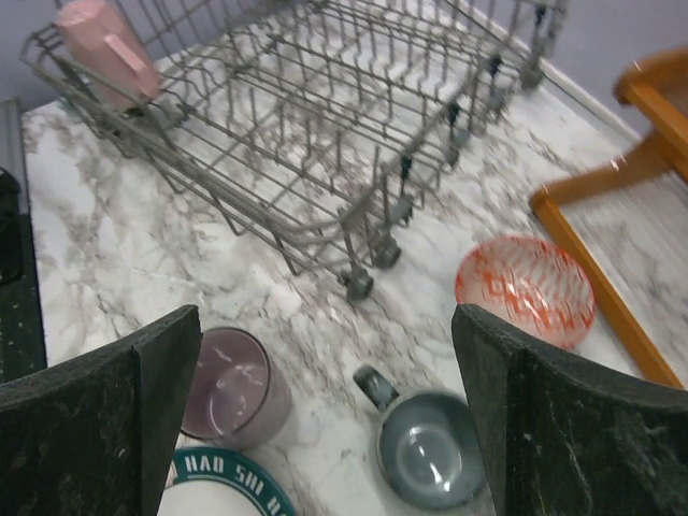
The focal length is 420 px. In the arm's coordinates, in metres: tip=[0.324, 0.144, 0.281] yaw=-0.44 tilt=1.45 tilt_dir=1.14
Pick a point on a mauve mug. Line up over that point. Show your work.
Mauve mug: at (240, 397)
Where the gripper would land: (366, 441)
Error right in the image ~ -0.118 m
Error up in the image ~ 0.042 m
Image right, in the arm's axes = (cos(yaw), sin(yaw)) = (cos(-0.44), sin(-0.44)) = (0.905, -0.426)
Image up, in the arm's axes = (-sin(yaw), cos(yaw)) = (0.426, 0.905)
Move = error right * image right + error up * image up = -0.118 * (0.905, -0.426) + 0.042 * (0.426, 0.905) = (-0.089, 0.088) m
Target = tip + move = (0.324, 0.144) + (-0.089, 0.088) = (0.235, 0.232) m
Distance to move = sqrt((-0.089)**2 + 0.088**2) = 0.125 m
Lined up to begin with (within 0.02 m)? 0.125 >= 0.02, so no
